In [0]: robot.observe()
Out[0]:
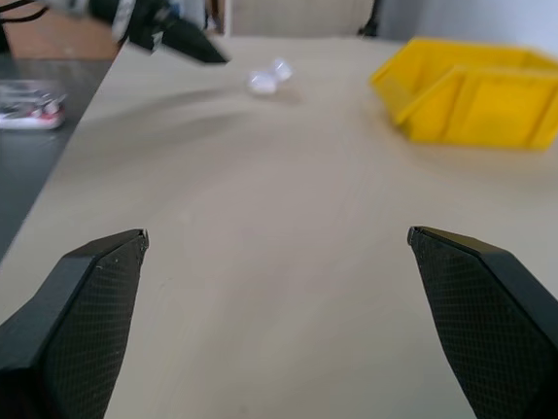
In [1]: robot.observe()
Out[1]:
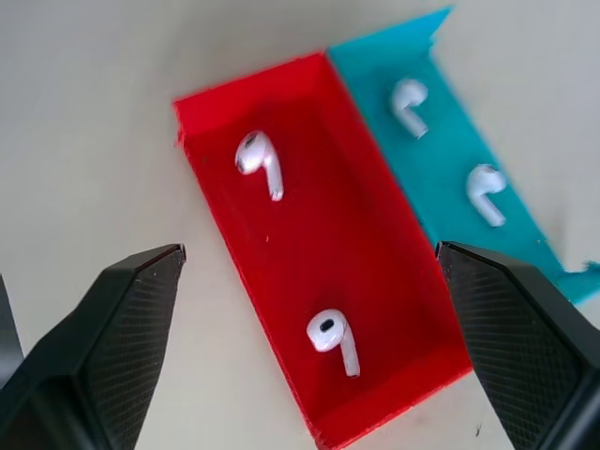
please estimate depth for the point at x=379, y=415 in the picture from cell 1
15.6 cm.
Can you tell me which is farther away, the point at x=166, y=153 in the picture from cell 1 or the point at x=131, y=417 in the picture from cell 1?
The point at x=166, y=153 in the picture from cell 1.
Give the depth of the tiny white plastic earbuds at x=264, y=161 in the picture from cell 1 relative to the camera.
19.4 cm.
